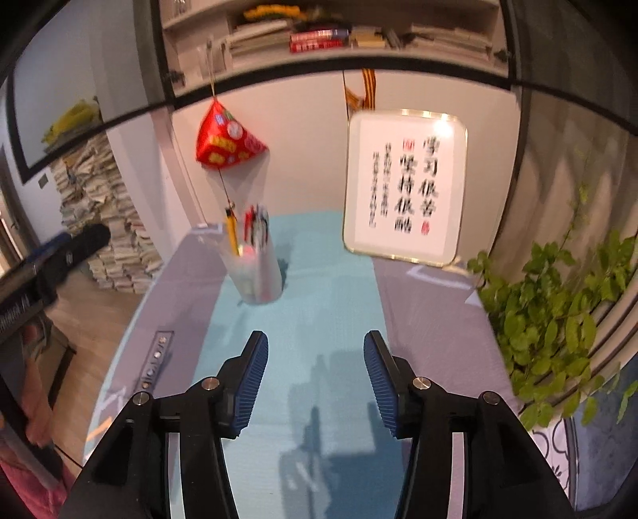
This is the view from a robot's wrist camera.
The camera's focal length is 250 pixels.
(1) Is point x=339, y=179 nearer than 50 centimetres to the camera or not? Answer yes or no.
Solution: No
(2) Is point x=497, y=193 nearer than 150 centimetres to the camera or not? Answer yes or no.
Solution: Yes
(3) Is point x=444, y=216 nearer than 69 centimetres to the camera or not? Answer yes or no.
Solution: Yes
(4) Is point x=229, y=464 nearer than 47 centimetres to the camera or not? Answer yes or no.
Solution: Yes
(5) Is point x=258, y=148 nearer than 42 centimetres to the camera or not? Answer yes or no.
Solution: No
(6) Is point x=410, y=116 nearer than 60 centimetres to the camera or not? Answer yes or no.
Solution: Yes
